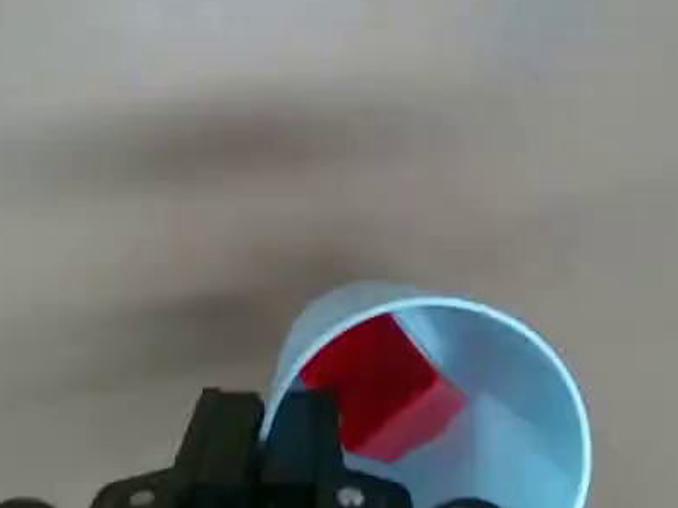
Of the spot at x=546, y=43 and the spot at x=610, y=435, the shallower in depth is the spot at x=546, y=43.
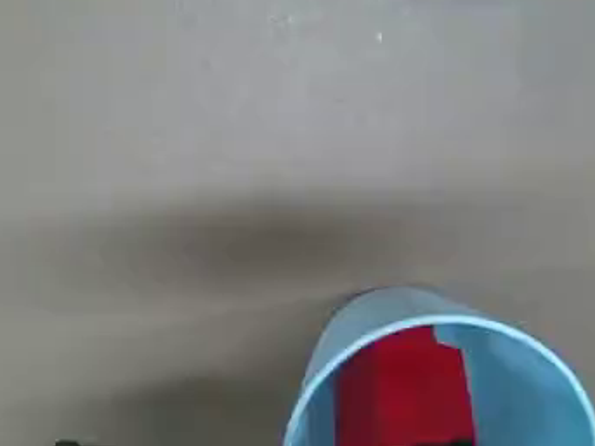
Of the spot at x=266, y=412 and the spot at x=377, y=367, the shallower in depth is the spot at x=377, y=367.
